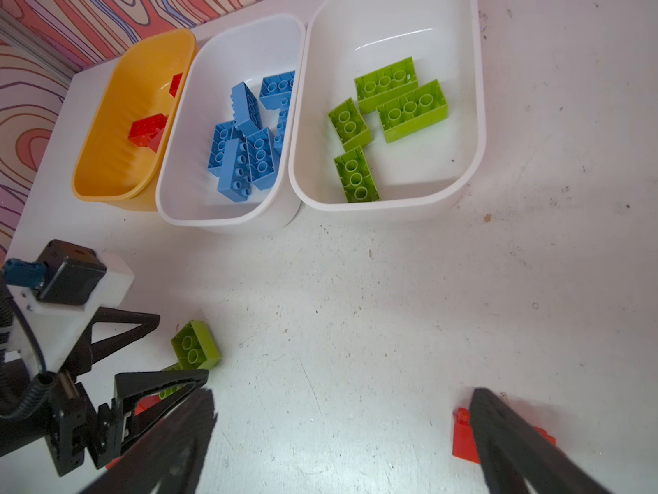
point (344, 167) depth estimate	29.0 cm.
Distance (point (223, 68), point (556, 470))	46.1 cm.
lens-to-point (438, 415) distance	21.9 cm.
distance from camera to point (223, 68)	37.8 cm.
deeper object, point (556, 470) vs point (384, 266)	Point (384, 266).
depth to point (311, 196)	25.5 cm.
